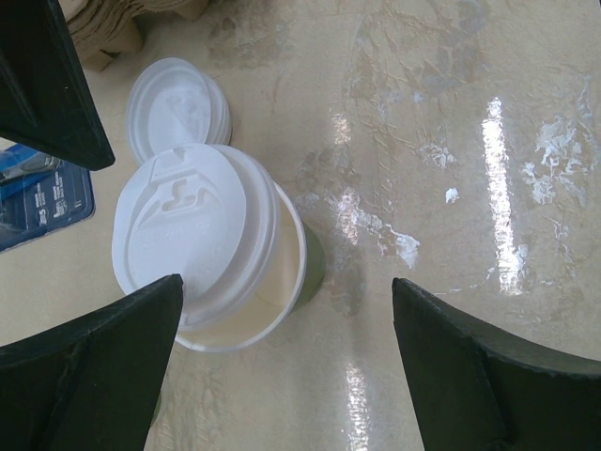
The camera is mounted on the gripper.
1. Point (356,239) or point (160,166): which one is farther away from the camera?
Point (356,239), it's more distant.
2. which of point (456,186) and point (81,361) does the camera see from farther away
Point (456,186).
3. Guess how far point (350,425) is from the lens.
I'd estimate 0.250 meters.
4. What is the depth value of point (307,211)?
Roughly 0.279 meters.
